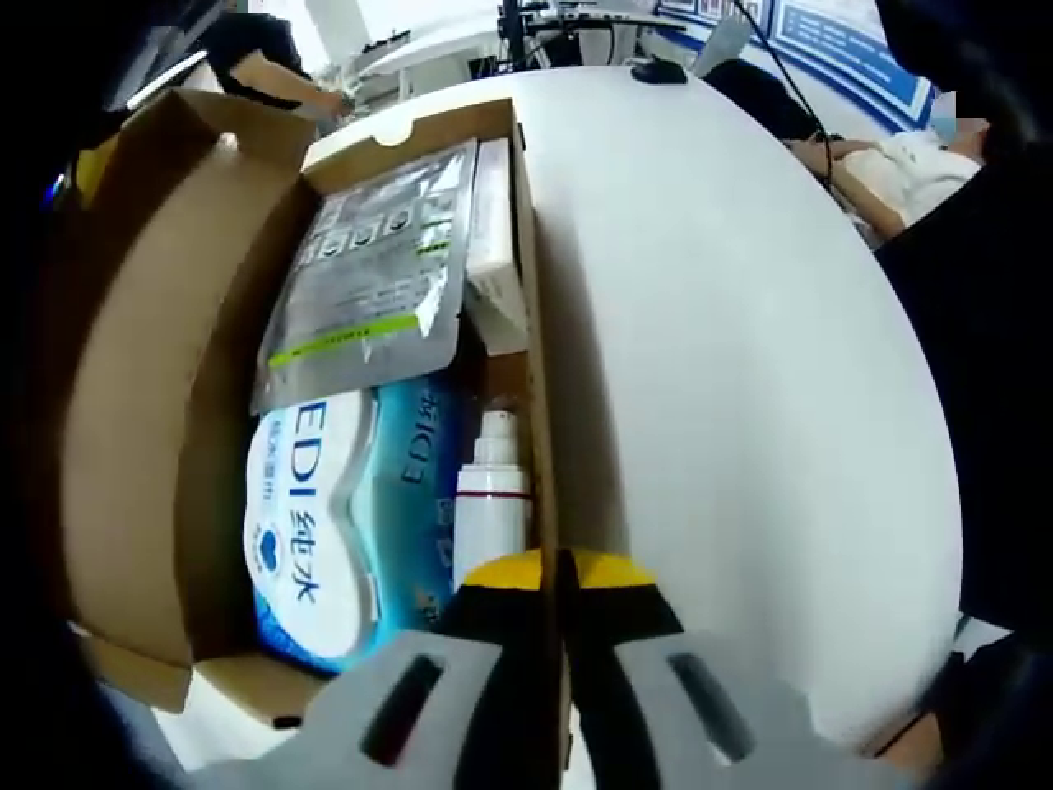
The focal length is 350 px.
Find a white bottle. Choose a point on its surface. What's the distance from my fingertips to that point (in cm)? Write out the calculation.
Where the fingertips would meet: at (540, 532), depth: about 12.4 cm
White bottle: at (491, 514), depth: about 12.4 cm
Ahead = object depth - fingertip depth = 12.4 - 12.4 = 0.0 cm
Right of the fingertips: about -1.8 cm
Down from the fingertips: about -0.7 cm
Distance = sqrt(ahead^2 + right^2 + down^2) = sqrt(0.0^2 + (-1.8)^2 + (-0.7)^2) = 1.9 cm
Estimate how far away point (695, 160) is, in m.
0.260
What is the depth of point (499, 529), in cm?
12.3
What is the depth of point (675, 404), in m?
0.172
